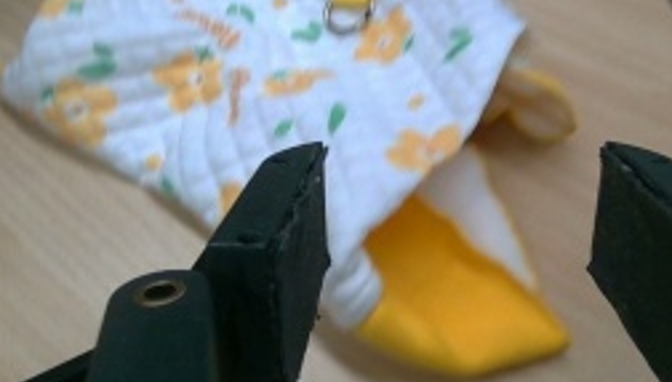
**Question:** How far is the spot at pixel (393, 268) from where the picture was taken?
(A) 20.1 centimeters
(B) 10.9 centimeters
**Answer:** A

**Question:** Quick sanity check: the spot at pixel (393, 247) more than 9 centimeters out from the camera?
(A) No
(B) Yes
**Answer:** B

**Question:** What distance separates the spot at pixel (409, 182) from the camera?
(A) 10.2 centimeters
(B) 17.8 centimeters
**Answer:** B

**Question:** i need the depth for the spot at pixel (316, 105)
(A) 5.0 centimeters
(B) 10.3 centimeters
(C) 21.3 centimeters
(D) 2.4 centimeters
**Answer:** C

